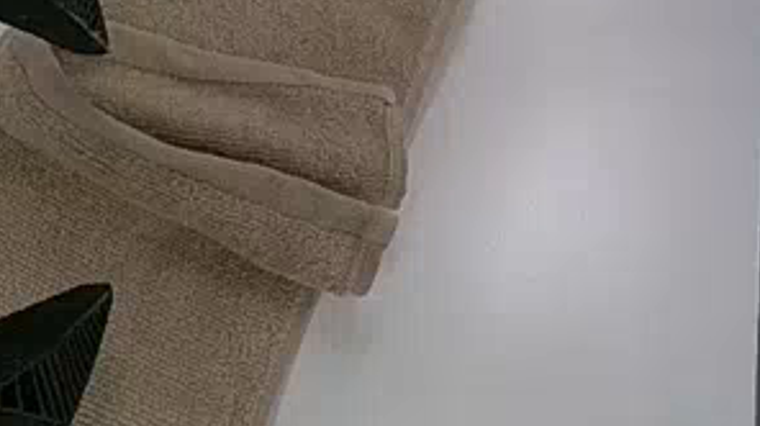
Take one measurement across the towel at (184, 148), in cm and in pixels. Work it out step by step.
Actual size ≈ 16.6 cm
Edges: (7, 38), (377, 269)
Size in the image = √((377 − 7)² + (269 − 38)²) = 436 px
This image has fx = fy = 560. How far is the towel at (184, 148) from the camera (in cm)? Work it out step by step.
Depth = focal length × actual size / size in the image = 560 × 16.6 / 436 = 21.3 cm
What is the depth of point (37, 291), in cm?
19.9
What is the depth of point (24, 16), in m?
0.153
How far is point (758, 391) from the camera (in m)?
1.388
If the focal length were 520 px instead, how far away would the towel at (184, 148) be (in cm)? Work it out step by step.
Depth = focal length × actual size / size in the image = 520 × 16.6 / 436 = 19.8 cm
